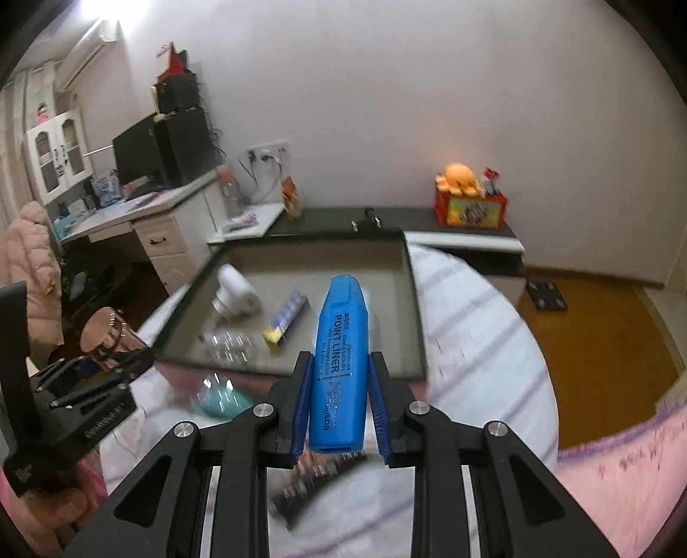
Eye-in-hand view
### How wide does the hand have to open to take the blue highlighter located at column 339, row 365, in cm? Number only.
2.3

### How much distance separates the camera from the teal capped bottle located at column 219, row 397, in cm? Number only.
20.0

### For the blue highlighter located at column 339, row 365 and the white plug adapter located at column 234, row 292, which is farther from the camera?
white plug adapter

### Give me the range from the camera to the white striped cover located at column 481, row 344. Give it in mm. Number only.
261

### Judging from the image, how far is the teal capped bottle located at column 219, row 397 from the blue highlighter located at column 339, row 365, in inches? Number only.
6.0

